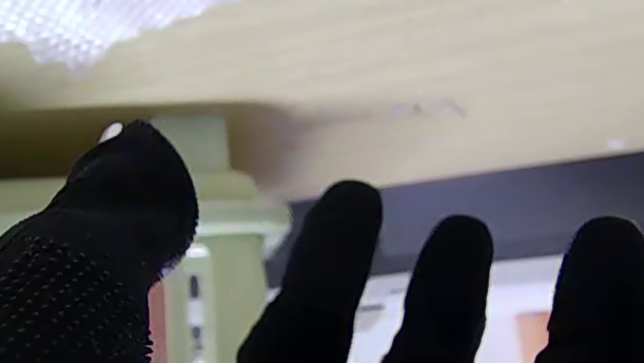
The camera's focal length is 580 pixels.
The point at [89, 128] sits 12 in from the camera.
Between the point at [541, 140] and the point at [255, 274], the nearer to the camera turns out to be the point at [255, 274].
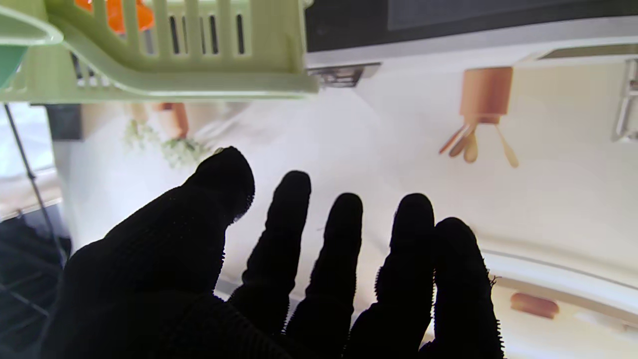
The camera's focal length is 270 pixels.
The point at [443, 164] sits 21 in from the camera.
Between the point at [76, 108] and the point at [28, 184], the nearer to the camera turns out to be the point at [76, 108].
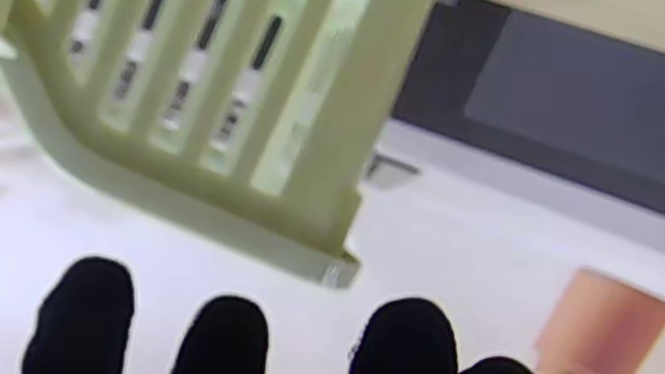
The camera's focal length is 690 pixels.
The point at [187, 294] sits 28 in from the camera.
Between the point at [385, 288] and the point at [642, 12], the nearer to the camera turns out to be the point at [642, 12].
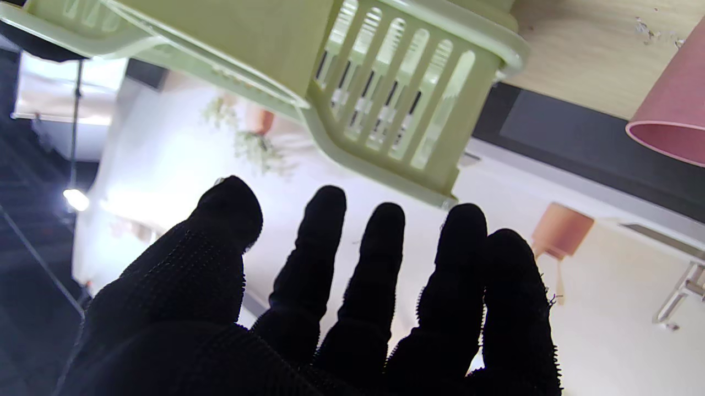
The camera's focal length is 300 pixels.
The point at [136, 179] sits 40 in from the camera.
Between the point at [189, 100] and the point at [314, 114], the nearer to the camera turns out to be the point at [314, 114].
